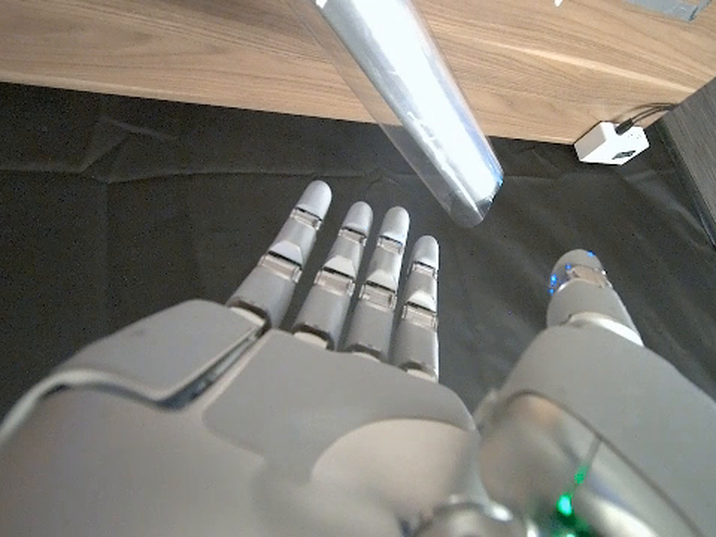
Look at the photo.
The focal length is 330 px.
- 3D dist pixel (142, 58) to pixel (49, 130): 153 millimeters
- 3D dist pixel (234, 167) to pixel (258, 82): 116 millimeters
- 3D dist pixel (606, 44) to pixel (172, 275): 715 millimeters
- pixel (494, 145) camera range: 679 millimeters
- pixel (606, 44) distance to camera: 500 millimeters
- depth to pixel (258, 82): 493 millimeters
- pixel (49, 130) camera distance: 474 millimeters
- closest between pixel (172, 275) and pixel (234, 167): pixel (172, 275)
